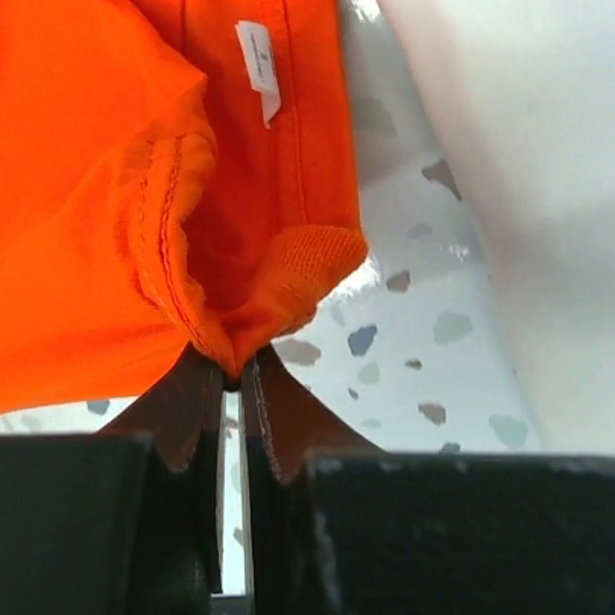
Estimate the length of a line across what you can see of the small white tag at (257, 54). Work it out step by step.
True span ≈ 3.1 cm
Endpoints: (249, 22), (274, 113)
Span in pixels = √((274 - 249)² + (113 - 22)²) = 94 px
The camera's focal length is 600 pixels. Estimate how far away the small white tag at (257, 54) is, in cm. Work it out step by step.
Depth = focal length · true span / span in pixels = 600 · 3.1 / 94 = 19.8 cm
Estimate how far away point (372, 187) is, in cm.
21.5
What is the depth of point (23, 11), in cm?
24.1
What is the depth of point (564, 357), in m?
0.16
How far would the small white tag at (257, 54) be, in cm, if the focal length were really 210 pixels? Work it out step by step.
Depth = focal length · true span / span in pixels = 210 · 3.1 / 94 = 6.9 cm
